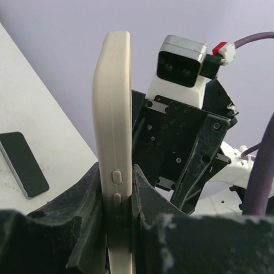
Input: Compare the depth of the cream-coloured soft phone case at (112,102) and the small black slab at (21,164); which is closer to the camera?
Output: cream-coloured soft phone case
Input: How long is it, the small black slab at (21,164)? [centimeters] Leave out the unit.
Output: 14.5
